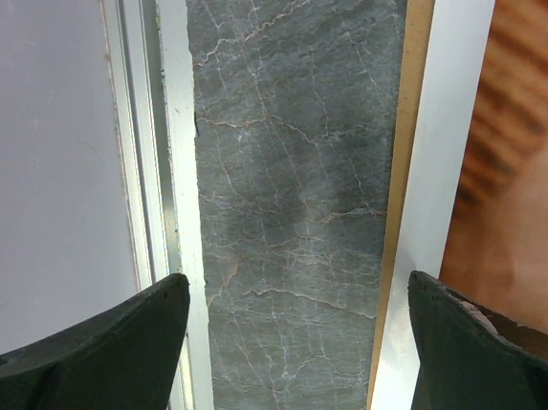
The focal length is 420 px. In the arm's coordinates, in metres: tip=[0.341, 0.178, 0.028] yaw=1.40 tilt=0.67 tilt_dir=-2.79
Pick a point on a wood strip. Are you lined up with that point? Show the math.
Wood strip: pixel (410, 83)
Spot straight below the gripper: (315, 263)
Offset right in the picture: about 0.033 m
Offset up in the picture: about 0.068 m
Picture right, in the arm's axes = (cos(yaw), sin(yaw)) = (cos(1.40), sin(1.40)) = (0.170, 0.985)
Picture up, in the arm's axes = (-sin(yaw), cos(yaw)) = (-0.985, 0.170)
Move = offset right * picture right + offset up * picture up = 0.033 * (0.170, 0.985) + 0.068 * (-0.985, 0.170) = (-0.061, 0.044) m
Goal = tip + move = (0.341, 0.178) + (-0.061, 0.044) = (0.280, 0.222) m
Distance to move = sqrt((-0.061)^2 + 0.044^2) = 0.075 m
Lined up (within 0.02 m)? 0.075 >= 0.02, so no
